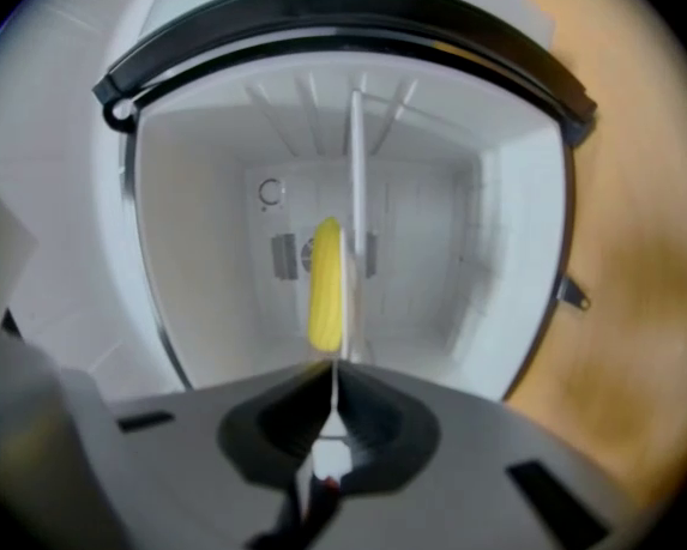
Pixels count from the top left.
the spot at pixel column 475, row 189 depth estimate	9.2 inches
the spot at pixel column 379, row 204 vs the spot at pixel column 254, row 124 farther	The spot at pixel column 379, row 204
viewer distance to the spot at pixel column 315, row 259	7.5 inches
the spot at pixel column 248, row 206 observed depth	11.3 inches
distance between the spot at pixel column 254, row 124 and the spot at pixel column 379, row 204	8.7 inches
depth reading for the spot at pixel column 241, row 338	10.5 inches
